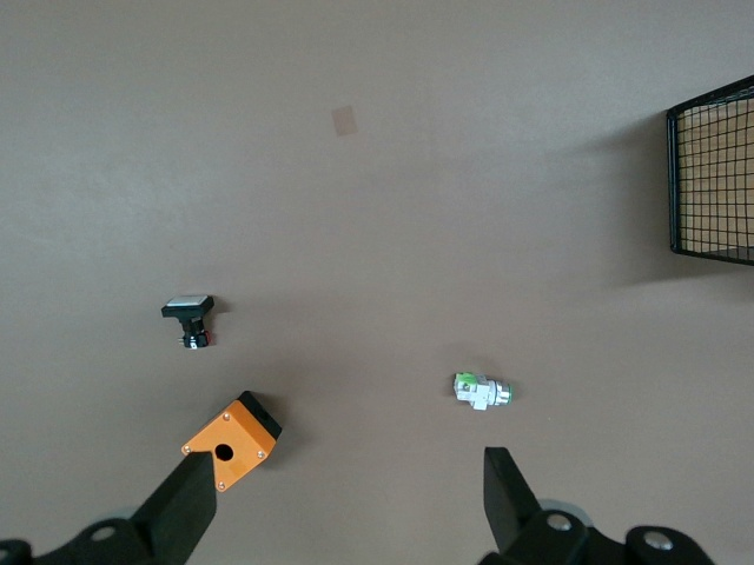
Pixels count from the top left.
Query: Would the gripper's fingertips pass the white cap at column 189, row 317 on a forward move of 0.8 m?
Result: Yes
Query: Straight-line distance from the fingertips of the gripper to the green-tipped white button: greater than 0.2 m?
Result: Yes
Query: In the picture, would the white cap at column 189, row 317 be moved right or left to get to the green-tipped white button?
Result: Right
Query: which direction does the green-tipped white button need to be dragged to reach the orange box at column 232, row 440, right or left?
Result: Left
